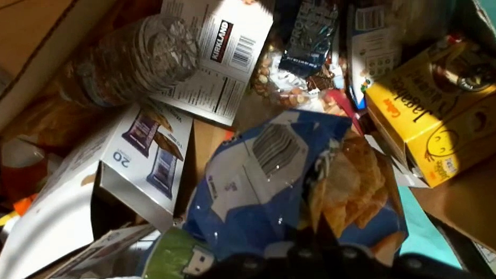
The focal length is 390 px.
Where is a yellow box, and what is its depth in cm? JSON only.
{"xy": [445, 103], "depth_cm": 40.0}
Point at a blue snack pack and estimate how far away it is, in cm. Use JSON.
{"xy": [244, 207], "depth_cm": 17.1}
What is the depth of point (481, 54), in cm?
40.0
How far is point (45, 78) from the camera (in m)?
0.395
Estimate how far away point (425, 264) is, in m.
0.118
